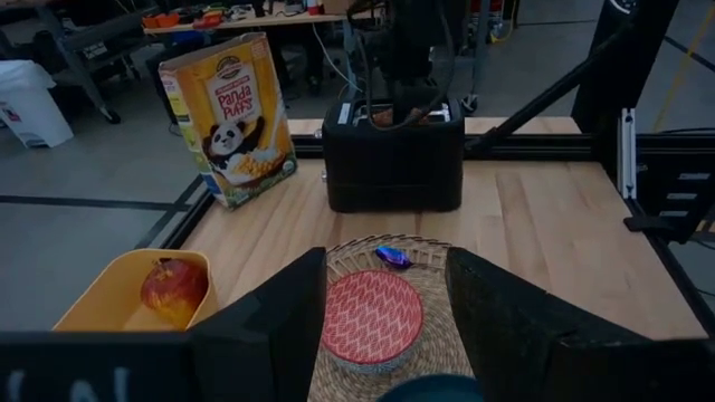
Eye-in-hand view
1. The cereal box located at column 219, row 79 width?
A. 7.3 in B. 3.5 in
A
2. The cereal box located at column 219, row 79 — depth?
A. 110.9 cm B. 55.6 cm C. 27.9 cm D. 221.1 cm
B
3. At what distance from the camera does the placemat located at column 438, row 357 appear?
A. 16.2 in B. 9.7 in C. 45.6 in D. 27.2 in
A
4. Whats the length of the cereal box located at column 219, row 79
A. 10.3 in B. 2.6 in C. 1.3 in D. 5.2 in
A
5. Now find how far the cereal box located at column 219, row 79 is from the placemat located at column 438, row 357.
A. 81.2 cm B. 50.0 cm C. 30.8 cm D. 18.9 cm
B
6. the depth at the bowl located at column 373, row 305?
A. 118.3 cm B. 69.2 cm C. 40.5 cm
C
